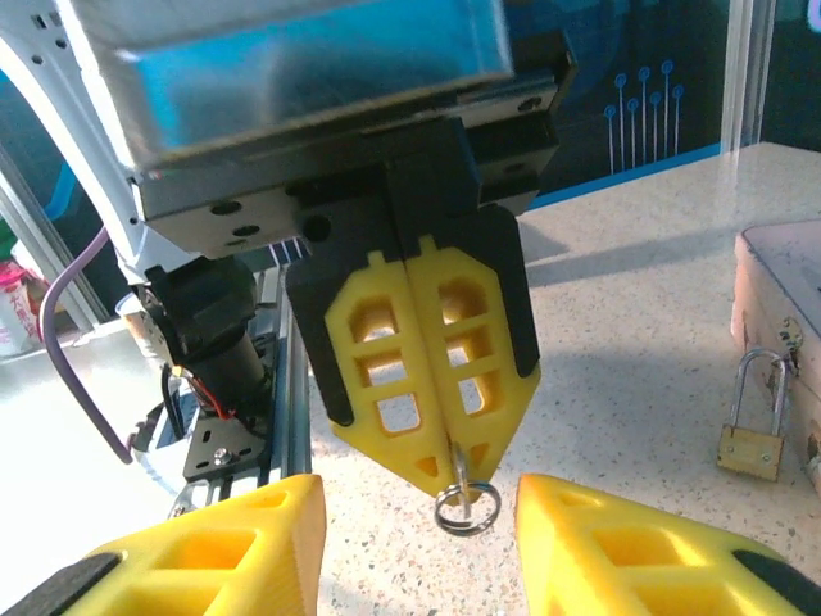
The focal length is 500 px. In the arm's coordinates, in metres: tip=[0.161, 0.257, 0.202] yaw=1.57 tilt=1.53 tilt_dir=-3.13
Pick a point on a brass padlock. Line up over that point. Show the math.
Brass padlock: pixel (751, 452)
Spot straight below the gripper: below the image
Error right in the image: about 0.159 m
Error up in the image: about 0.147 m
Image right, in the arm's axes = (cos(yaw), sin(yaw)) = (cos(1.57), sin(1.57)) = (0.001, 1.000)
Image up, in the arm's axes = (-sin(yaw), cos(yaw)) = (-1.000, 0.001)
Move = error right * image right + error up * image up = 0.159 * (0.001, 1.000) + 0.147 * (-1.000, 0.001) = (-0.147, 0.159) m
New position = tip + move = (0.161, 0.257) + (-0.147, 0.159) = (0.014, 0.416) m
Distance to move = sqrt((-0.147)^2 + 0.159^2) = 0.217 m
Lined up before moving (within 0.02 m)? 0.217 >= 0.02, so no
